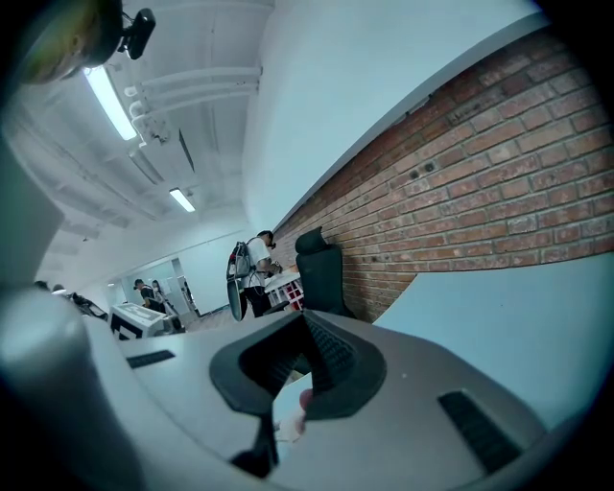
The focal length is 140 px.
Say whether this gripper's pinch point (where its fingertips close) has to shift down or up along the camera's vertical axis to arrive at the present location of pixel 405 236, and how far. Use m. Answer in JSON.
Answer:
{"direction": "up", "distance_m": 0.084}

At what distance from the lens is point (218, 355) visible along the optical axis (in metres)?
0.048

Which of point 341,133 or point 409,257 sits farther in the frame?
point 409,257

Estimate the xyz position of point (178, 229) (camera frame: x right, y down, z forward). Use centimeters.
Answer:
(-398.1, -40.4, 360.5)

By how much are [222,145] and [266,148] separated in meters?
1.428

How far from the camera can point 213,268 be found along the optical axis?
3854mm

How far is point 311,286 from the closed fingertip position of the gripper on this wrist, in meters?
1.113

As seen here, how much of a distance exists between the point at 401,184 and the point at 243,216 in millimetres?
4534

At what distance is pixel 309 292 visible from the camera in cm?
120.0

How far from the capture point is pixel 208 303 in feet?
11.984

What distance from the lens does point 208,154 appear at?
2110mm

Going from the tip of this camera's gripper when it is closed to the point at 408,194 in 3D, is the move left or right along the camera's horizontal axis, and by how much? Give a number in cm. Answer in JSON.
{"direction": "right", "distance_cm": 45.3}

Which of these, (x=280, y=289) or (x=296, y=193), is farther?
(x=280, y=289)

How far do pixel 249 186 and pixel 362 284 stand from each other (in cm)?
271.8

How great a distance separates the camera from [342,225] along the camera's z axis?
1015 millimetres

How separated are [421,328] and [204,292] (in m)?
4.917

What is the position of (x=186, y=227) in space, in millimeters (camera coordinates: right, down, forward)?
(-3739, -463, 3701)

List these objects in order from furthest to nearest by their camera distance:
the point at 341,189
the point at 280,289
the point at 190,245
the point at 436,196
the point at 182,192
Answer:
1. the point at 190,245
2. the point at 182,192
3. the point at 280,289
4. the point at 341,189
5. the point at 436,196

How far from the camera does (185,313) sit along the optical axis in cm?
359.0

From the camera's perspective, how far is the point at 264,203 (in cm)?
211.0

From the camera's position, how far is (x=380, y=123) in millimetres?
431

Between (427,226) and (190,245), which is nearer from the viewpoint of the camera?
(427,226)

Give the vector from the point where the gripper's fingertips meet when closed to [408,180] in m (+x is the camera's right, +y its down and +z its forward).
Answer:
(0.444, -0.323, 0.423)

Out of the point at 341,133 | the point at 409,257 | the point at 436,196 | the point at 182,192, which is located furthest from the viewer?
the point at 182,192

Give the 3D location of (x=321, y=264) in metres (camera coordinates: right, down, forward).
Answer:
(0.104, 0.160, 1.064)

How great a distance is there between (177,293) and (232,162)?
433.2 cm

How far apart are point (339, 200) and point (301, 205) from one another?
55.6cm
